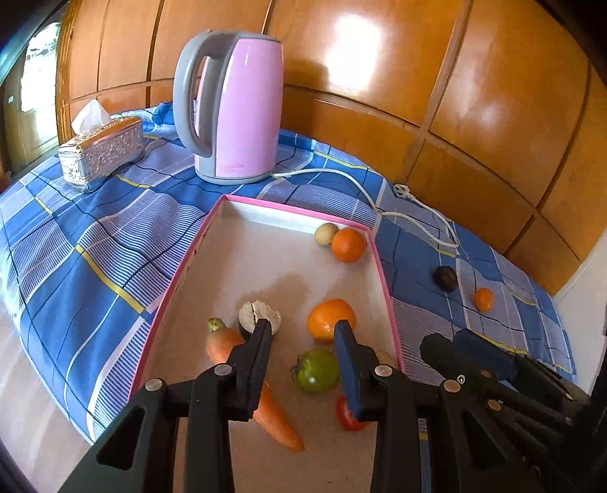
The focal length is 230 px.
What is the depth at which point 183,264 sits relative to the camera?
18.3 centimetres

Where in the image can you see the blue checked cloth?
[87,242]

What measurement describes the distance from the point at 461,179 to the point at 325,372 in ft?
1.686

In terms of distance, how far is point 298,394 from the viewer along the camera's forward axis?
0.157 m

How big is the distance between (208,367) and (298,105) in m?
0.511

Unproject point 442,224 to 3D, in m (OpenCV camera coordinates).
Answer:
(0.297, -0.084, 0.421)

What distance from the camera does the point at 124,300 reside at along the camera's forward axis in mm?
166

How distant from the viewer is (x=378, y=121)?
1.330 ft

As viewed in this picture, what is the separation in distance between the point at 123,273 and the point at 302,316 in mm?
186

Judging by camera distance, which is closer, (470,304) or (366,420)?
(366,420)

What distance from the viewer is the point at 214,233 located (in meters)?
0.243

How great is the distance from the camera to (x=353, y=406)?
69 mm

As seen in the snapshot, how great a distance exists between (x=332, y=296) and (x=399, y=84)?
1.453 feet

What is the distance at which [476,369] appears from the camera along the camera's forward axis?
0.267ft

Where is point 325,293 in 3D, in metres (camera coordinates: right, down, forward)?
(0.025, 0.030, 0.233)

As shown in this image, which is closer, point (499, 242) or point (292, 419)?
point (292, 419)

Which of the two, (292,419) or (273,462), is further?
(292,419)

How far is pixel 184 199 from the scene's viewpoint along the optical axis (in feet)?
0.967
